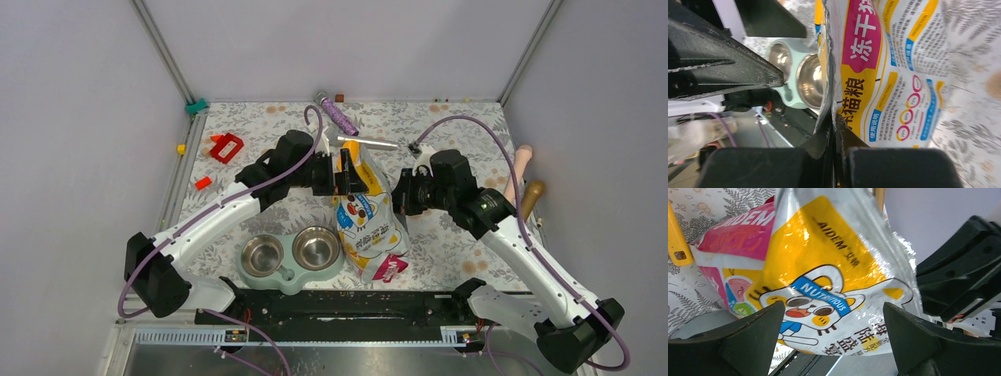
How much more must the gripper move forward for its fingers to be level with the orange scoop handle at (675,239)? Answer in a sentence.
Projected onto the approach axis, the distance from the fingertips to the orange scoop handle at (675,239) comes to 0.106 m.
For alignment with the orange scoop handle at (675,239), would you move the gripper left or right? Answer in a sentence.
For alignment with the orange scoop handle at (675,239), the direction of travel is left.
